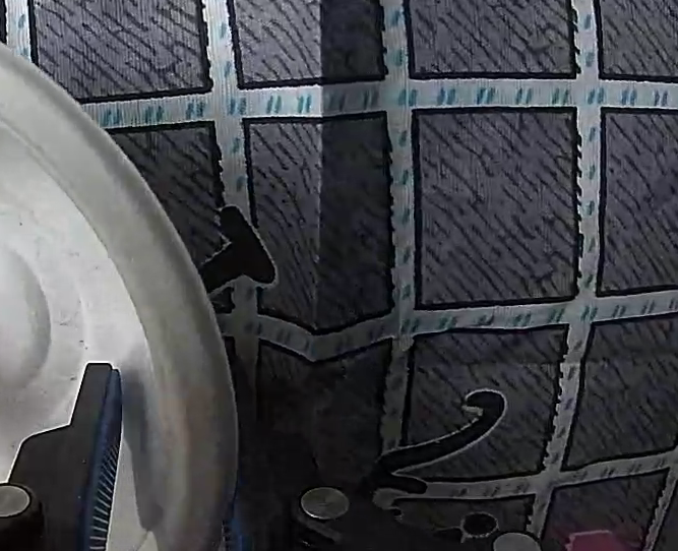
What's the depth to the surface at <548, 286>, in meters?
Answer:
0.130 meters
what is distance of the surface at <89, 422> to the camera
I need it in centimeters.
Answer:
8.9 centimeters
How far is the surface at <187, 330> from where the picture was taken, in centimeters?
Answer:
9.1 centimeters
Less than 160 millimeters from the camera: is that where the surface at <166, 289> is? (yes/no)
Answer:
yes
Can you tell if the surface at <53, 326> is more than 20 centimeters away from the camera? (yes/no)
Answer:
no
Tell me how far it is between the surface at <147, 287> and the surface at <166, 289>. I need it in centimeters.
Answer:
0.3 centimeters
